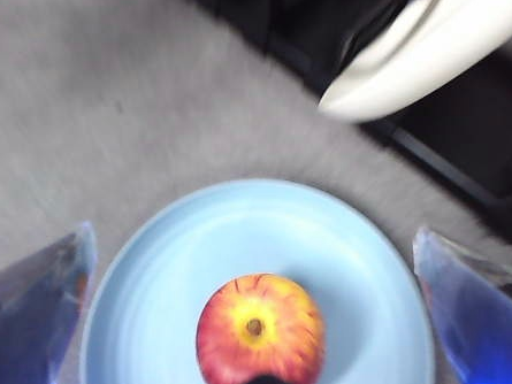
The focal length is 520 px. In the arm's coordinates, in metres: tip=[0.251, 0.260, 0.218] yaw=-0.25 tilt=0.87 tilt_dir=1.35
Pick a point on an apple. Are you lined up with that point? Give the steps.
Apple: at (260, 324)
Spot straight below the gripper: (264, 331)
Gap right in the image: about -0.003 m
Gap up in the image: about 0.003 m
Image right, in the arm's axes = (cos(yaw), sin(yaw)) = (cos(-0.25), sin(-0.25)) = (0.969, -0.247)
Image up, in the arm's axes = (-sin(yaw), cos(yaw)) = (0.247, 0.969)
Move = gap right * image right + gap up * image up = -0.003 * (0.969, -0.247) + 0.003 * (0.247, 0.969) = (-0.002, 0.004) m
New position = tip + move = (0.251, 0.260) + (-0.002, 0.004) = (0.249, 0.264) m
Distance to move = sqrt((-0.002)^2 + 0.004^2) = 0.004 m
Lined up (within 0.02 m)? 0.004 < 0.02, so yes
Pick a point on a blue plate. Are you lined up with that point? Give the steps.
Blue plate: at (229, 230)
Spot straight below the gripper: (264, 331)
Gap right in the image: about -0.024 m
Gap up in the image: about 0.071 m
Image right, in the arm's axes = (cos(yaw), sin(yaw)) = (cos(-0.25), sin(-0.25)) = (0.969, -0.247)
Image up, in the arm's axes = (-sin(yaw), cos(yaw)) = (0.247, 0.969)
Move = gap right * image right + gap up * image up = -0.024 * (0.969, -0.247) + 0.071 * (0.247, 0.969) = (-0.006, 0.075) m
New position = tip + move = (0.251, 0.260) + (-0.006, 0.075) = (0.245, 0.335) m
Distance to move = sqrt((-0.006)^2 + 0.075^2) = 0.075 m
Lined up (within 0.02 m)? 0.075 >= 0.02, so no
